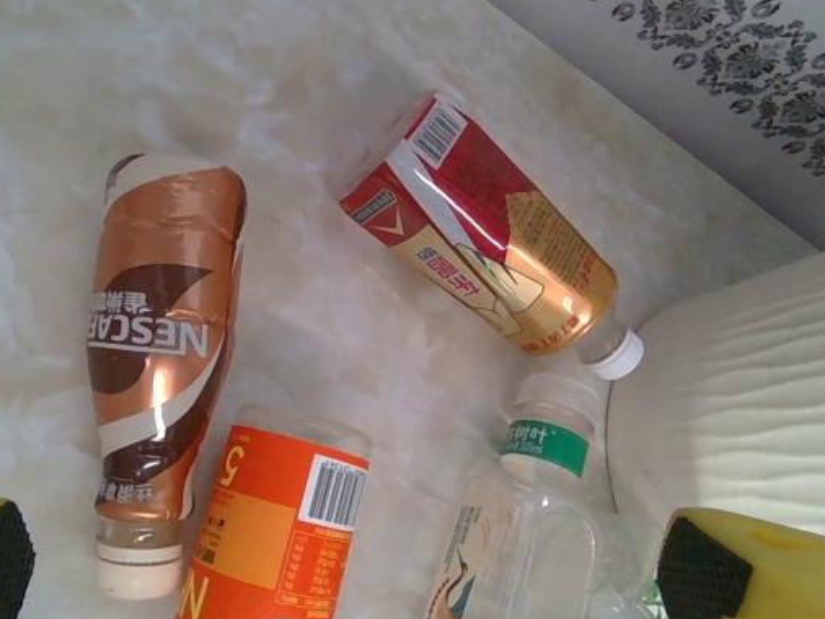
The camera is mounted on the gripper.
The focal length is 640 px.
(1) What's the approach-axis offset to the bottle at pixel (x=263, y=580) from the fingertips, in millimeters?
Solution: around 87 millimeters
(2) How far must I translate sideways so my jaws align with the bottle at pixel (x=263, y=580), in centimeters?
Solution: left by 2.7 centimeters
